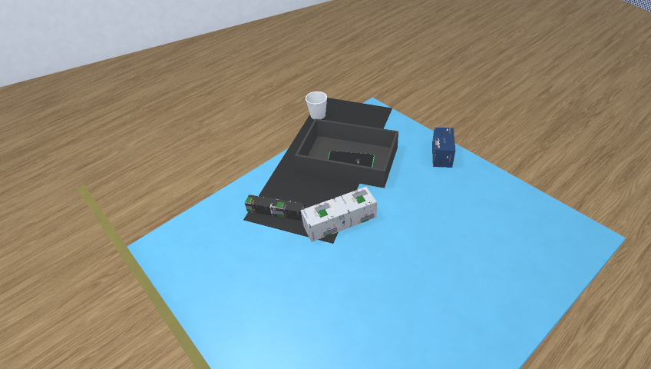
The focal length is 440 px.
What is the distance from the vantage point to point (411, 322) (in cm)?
108.1

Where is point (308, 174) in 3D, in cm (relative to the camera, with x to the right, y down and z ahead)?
(-5.8, -3.2, 146.5)

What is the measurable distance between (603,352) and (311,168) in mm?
1429

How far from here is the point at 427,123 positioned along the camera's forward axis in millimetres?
2874

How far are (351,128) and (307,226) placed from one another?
44.2cm

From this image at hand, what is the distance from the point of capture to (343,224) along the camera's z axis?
127.4 cm

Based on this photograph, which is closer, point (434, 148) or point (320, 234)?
point (320, 234)

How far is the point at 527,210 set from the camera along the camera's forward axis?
129.8cm

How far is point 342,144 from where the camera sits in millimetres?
1554

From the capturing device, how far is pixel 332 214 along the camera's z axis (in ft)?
4.088

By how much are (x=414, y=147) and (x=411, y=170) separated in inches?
4.60

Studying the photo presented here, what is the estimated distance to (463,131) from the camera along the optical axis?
279.0cm

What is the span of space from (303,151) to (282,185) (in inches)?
5.54

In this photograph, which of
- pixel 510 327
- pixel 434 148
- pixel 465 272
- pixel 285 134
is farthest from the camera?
pixel 285 134

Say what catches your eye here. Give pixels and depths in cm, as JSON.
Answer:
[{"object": "phone", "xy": [351, 157], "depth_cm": 149.1}, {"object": "box", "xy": [274, 207], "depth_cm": 131.9}, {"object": "cup", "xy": [318, 108], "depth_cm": 162.0}]

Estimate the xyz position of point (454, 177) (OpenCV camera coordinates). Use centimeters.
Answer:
(41.8, -2.4, 141.3)

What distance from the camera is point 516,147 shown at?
8.719 ft

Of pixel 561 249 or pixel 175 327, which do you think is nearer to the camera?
pixel 175 327
